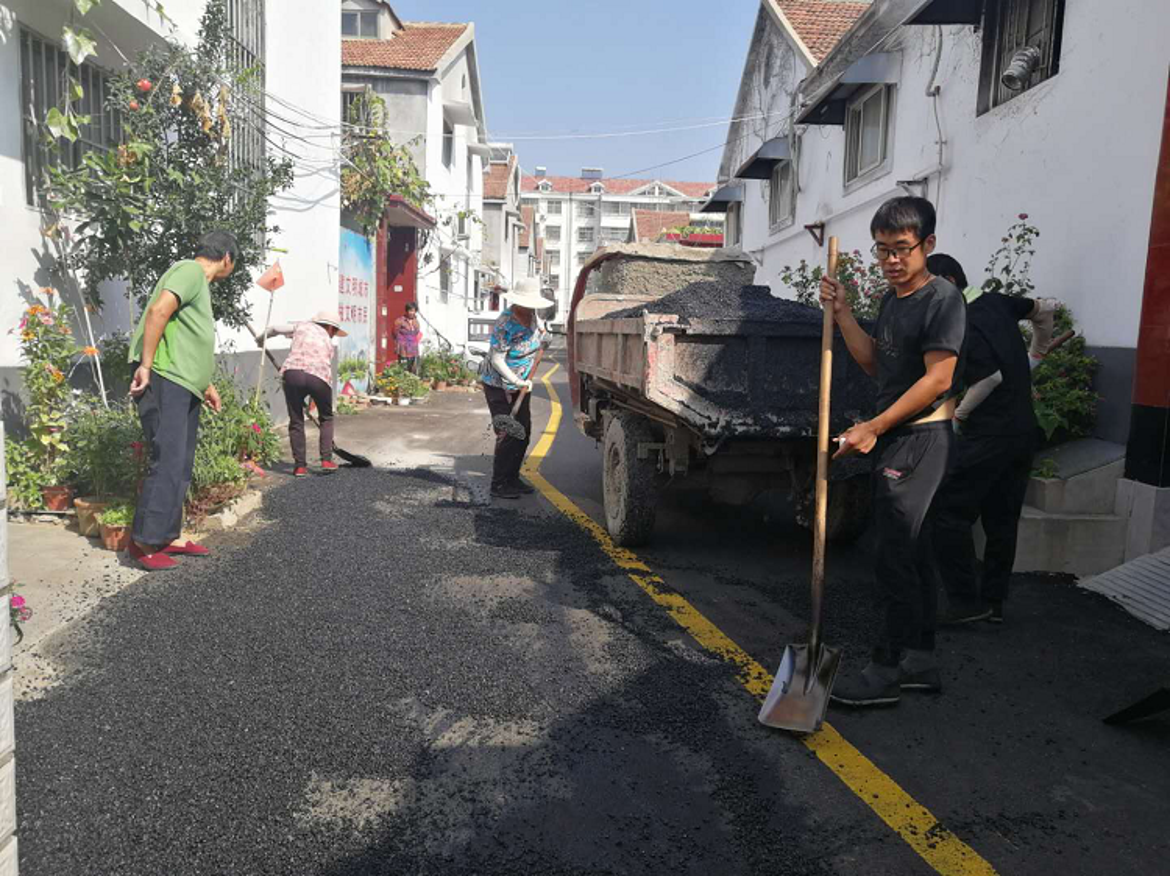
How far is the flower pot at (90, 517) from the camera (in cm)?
603.9
